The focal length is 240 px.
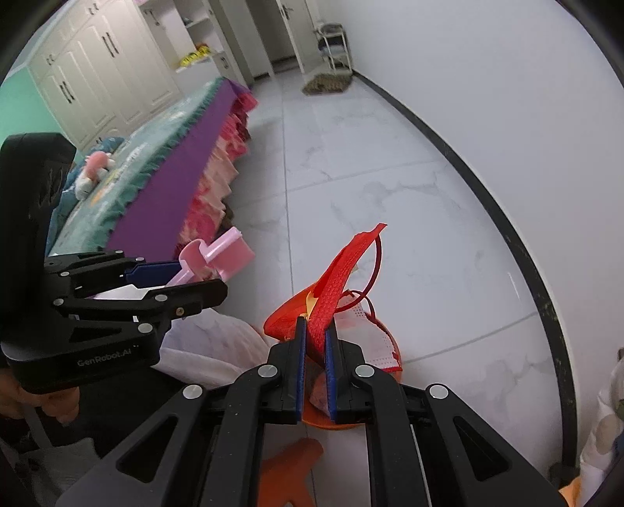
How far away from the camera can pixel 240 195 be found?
3.757ft

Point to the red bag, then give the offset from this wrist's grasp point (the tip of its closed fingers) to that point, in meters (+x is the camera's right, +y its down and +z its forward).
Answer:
[335, 288], offset (0.012, -0.023, -0.001)

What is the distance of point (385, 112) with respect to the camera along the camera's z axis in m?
1.31

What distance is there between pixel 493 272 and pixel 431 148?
72.6 centimetres

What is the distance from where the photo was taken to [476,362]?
1.714 feet

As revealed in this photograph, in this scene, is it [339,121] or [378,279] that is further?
[339,121]

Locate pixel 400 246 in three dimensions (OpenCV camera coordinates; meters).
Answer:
(0.302, -0.061, 0.777)

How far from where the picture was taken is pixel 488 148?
0.62 m

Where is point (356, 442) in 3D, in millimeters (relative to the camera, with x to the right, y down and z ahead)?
(122, 478, 510)

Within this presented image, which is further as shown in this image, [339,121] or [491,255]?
[339,121]

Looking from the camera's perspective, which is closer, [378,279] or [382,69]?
[378,279]

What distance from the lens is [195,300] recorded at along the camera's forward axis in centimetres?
13.7

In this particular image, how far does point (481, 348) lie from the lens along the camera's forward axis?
537mm

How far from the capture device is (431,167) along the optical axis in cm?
94.2

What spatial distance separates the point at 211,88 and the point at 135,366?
4.464ft

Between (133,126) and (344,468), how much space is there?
10.219 ft

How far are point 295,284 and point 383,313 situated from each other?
301 mm

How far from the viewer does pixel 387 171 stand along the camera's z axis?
986 millimetres
